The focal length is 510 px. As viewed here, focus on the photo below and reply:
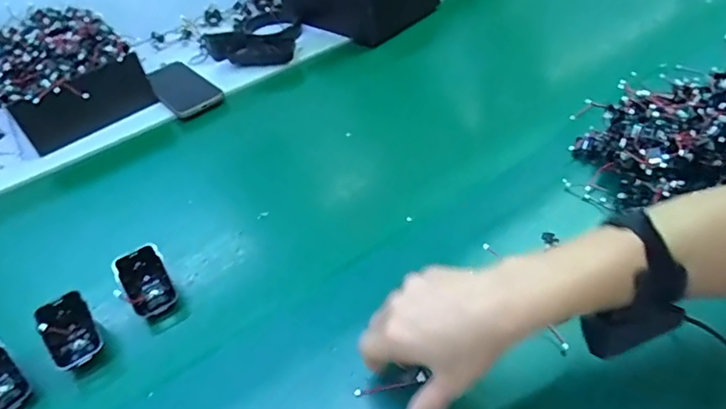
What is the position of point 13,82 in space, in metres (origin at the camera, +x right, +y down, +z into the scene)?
(-0.464, -0.162, 0.679)

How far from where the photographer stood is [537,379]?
435mm

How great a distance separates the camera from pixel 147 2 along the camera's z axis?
101.2cm

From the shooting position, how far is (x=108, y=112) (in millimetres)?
701

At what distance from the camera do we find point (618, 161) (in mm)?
548

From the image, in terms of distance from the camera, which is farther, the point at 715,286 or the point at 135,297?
the point at 135,297

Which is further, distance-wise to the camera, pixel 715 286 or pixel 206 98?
pixel 206 98

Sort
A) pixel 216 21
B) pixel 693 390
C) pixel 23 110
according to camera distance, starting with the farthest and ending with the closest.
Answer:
pixel 216 21, pixel 23 110, pixel 693 390

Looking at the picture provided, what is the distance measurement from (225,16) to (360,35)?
303 millimetres

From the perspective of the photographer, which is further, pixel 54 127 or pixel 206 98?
pixel 206 98

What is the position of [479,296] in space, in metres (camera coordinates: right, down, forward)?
(0.079, 0.062, 0.347)

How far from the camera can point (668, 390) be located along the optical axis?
1.379ft

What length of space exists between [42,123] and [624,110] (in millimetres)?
719

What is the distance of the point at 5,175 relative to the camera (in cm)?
69.4

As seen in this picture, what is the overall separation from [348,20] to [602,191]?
503 millimetres

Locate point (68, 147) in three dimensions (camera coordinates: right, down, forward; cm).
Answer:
(-41.4, -8.1, 71.8)

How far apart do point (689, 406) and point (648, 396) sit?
3.1 centimetres

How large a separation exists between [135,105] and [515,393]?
2.021ft

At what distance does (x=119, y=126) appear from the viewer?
0.741 m

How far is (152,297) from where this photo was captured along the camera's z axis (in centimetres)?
50.7

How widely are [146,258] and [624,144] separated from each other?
0.513 metres

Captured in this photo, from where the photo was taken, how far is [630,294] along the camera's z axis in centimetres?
34.1

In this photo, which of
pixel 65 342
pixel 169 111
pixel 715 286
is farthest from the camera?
pixel 169 111
